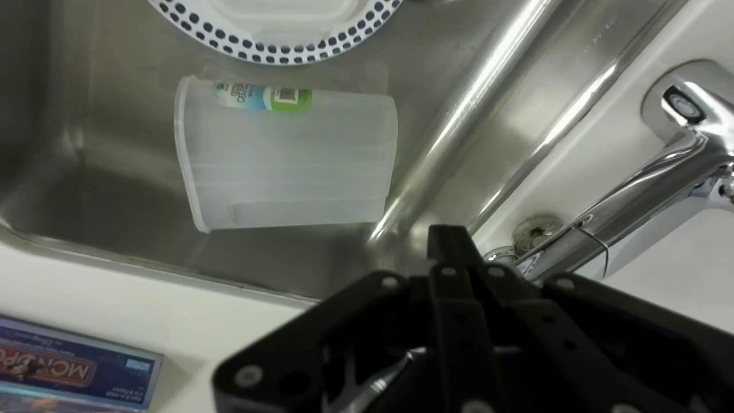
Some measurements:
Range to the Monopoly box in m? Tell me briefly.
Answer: Approximately 0.459 metres.
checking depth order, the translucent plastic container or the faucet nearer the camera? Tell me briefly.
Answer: The faucet is in front.
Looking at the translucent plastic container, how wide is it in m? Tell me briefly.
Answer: Around 0.207 metres, I'd say.
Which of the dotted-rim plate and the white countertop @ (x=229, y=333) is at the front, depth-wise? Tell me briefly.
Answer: the dotted-rim plate
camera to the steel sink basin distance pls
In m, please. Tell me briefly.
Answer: About 0.540 metres.
